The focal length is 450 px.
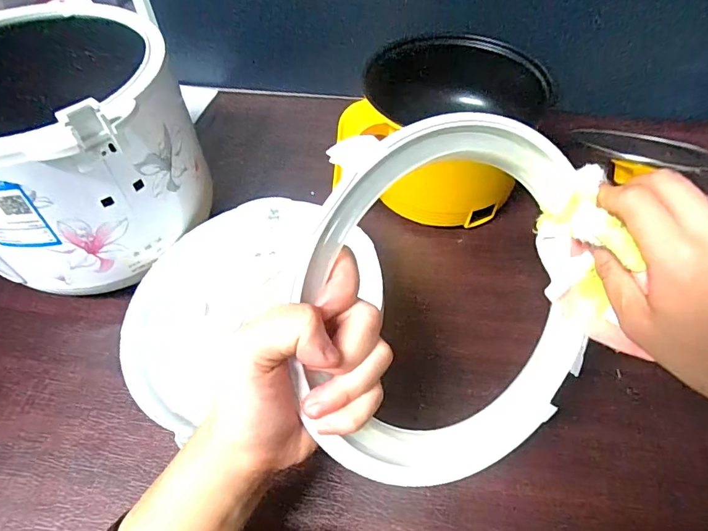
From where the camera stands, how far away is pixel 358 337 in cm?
21.3

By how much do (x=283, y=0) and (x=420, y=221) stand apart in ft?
1.302

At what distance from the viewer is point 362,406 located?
218mm

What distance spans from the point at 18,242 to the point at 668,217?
41.0 centimetres

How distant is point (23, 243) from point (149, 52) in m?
0.171

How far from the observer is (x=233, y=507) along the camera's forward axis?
0.729ft

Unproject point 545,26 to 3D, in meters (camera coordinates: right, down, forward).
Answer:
(0.257, -0.319, 0.602)

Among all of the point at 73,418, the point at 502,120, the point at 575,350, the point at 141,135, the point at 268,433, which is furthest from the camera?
the point at 73,418

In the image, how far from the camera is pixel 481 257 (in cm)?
45.3

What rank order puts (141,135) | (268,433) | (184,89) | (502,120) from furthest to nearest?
(184,89) > (141,135) > (502,120) > (268,433)

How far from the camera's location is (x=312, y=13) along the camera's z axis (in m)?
0.649

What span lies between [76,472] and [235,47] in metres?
0.554

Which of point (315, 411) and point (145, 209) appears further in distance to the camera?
point (145, 209)

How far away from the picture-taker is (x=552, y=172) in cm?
25.9

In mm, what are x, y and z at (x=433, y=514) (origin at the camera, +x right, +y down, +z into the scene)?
(56, 174, 314)

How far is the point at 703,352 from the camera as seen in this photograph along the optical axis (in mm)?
210

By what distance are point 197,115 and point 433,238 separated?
36.3cm

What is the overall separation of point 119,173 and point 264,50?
1.357 ft

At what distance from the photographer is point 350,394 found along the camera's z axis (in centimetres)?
21.5

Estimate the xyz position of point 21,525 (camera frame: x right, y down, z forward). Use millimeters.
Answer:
(-231, 181, 315)

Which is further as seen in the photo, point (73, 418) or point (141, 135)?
point (73, 418)

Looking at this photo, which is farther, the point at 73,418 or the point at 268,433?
the point at 73,418

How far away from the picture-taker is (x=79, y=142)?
0.285 metres
